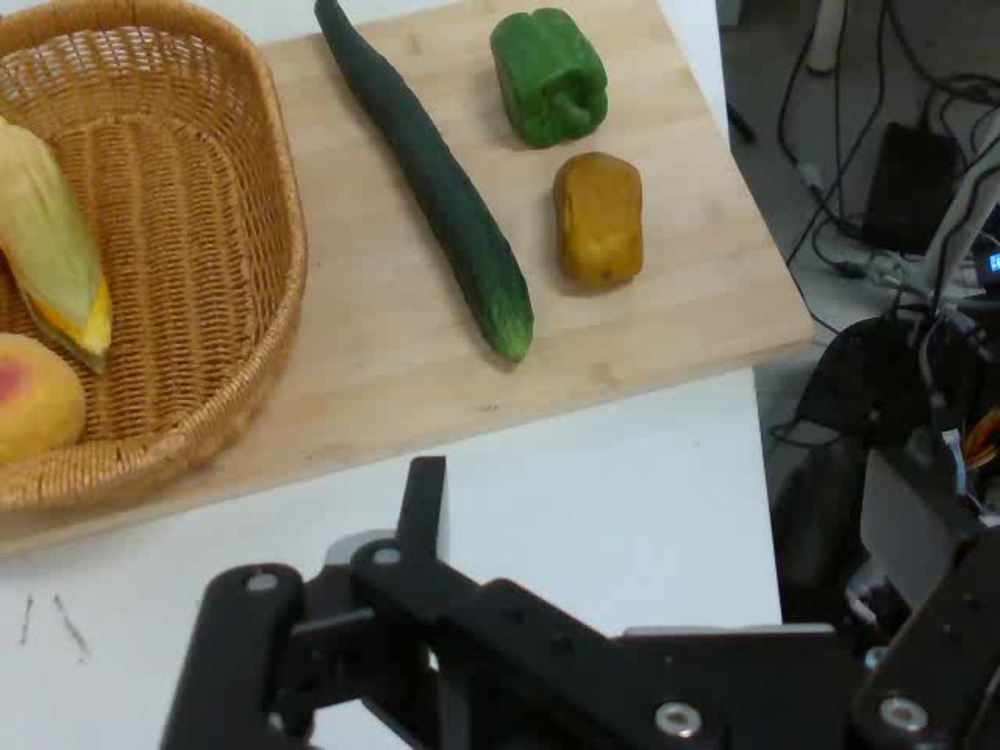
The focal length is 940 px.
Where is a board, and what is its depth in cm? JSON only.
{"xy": [394, 374], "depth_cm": 57.6}
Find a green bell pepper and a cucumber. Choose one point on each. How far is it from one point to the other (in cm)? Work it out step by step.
Green bell pepper: at (550, 71), depth ~ 61.2 cm
Cucumber: at (477, 249), depth ~ 57.3 cm
Gap in the image plane ~ 12.8 cm
Depth gap = 61.2 - 57.3 = 3.9 cm
Total distance = sqrt(gap in the image plane**2 + depth gap**2) = sqrt(12.8**2 + 3.9**2) = 13.4 cm
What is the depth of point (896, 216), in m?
1.292
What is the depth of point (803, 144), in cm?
141.6
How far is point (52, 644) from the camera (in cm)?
51.3
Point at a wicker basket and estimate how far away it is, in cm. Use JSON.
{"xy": [150, 97], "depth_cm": 68.2}
